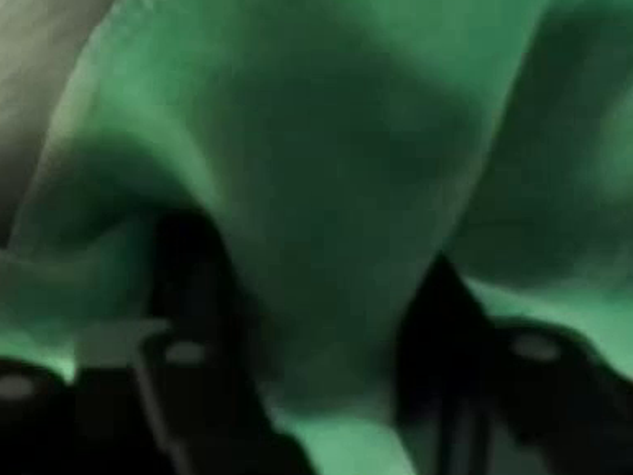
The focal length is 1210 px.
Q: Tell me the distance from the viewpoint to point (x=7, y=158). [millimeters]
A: 152 millimeters
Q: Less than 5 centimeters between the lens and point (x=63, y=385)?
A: no
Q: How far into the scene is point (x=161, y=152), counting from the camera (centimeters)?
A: 14.0 centimeters
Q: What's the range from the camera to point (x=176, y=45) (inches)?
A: 5.2 inches
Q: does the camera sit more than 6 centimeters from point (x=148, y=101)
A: yes
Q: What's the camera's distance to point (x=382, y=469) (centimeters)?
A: 16.3 centimeters
